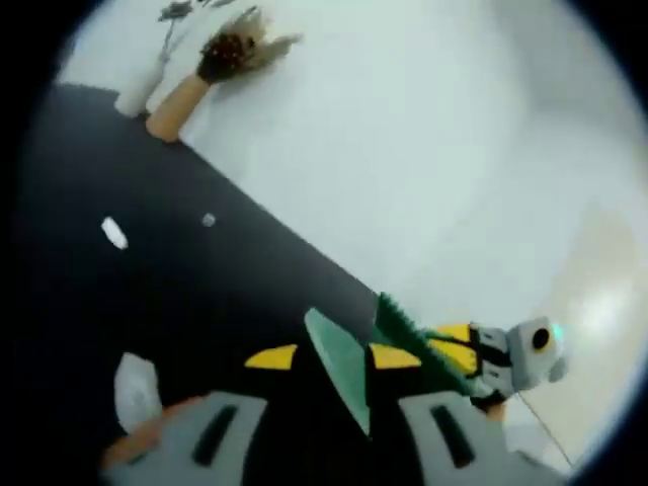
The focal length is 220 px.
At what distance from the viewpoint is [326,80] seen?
43.0 centimetres

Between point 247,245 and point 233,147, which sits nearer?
point 247,245

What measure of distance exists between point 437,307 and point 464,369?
64.4 cm

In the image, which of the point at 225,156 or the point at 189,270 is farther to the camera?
the point at 225,156

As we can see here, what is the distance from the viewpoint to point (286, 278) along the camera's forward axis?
0.306 metres

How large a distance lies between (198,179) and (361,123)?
1.426ft

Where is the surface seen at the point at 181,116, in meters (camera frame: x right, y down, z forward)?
(-0.293, -0.247, 0.272)

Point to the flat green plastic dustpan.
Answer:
[342,370]

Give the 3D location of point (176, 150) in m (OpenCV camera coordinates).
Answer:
(-0.323, -0.195, 0.314)

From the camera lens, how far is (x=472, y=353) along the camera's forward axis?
133 mm

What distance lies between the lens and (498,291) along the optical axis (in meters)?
0.549

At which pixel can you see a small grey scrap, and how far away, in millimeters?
(208, 219), 237 millimeters

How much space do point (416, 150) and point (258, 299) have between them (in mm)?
630

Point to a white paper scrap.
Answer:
(115, 235)

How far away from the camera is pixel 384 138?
55.0cm

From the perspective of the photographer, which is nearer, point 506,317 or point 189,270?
point 189,270

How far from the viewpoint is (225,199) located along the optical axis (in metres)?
0.349

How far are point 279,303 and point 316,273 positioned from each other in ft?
0.669

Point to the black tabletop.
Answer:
[152, 294]

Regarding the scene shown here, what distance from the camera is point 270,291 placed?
0.800 ft

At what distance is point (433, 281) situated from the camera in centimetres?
75.4
